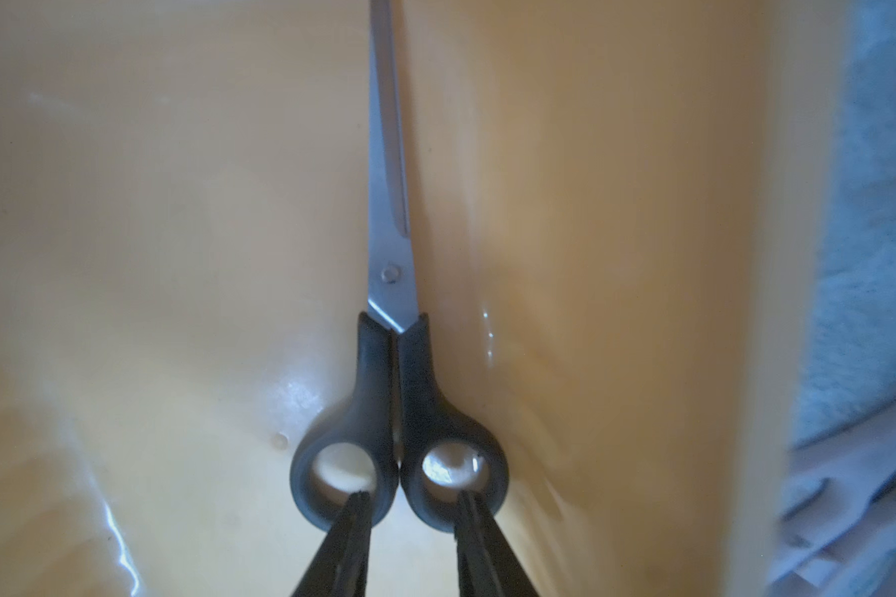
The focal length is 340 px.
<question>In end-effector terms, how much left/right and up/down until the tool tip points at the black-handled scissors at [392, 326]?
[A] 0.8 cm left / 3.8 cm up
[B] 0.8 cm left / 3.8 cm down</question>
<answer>[A] 0.8 cm left / 3.8 cm up</answer>
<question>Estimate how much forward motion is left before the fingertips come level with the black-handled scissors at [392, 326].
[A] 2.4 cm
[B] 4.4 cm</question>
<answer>[A] 2.4 cm</answer>
